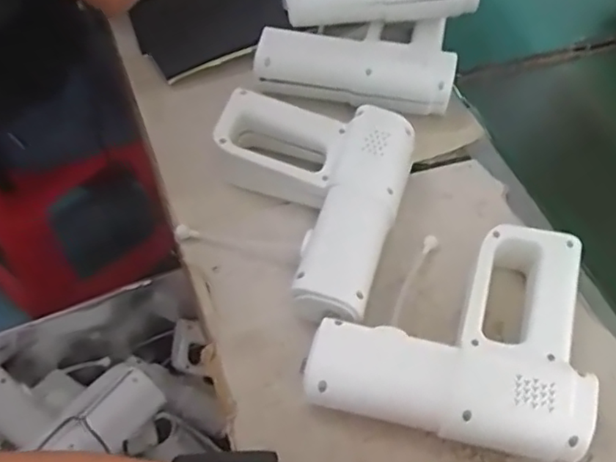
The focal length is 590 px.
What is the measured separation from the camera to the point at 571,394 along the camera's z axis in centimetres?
40.2

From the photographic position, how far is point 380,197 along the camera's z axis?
515mm

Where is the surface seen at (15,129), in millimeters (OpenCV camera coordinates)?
(-389, -137, 828)

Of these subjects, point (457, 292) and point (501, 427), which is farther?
point (457, 292)

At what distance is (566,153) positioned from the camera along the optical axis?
762 millimetres

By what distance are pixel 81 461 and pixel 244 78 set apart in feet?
1.383

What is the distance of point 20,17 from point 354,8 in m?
0.357

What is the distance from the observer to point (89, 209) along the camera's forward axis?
144.7 cm

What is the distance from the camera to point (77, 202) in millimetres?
1395

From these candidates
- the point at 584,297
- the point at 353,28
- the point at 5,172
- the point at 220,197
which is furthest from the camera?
the point at 5,172

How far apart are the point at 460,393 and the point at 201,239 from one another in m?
0.270

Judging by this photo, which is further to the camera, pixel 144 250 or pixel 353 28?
pixel 144 250

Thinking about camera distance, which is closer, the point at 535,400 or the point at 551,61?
the point at 535,400

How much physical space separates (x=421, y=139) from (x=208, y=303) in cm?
28.0

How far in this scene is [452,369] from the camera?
1.384 ft

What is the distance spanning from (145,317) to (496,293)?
2.172 ft

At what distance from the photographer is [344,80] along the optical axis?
611 mm

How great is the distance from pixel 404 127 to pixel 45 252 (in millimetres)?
831

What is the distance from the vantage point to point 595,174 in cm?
76.1

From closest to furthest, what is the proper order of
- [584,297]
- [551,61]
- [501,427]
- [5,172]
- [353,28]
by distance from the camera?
1. [501,427]
2. [584,297]
3. [353,28]
4. [551,61]
5. [5,172]

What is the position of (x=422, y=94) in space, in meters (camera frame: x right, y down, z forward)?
(0.122, -0.144, 0.610)

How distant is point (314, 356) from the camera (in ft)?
1.434

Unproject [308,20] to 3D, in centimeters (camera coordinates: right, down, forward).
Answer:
(0.3, -23.2, 65.0)
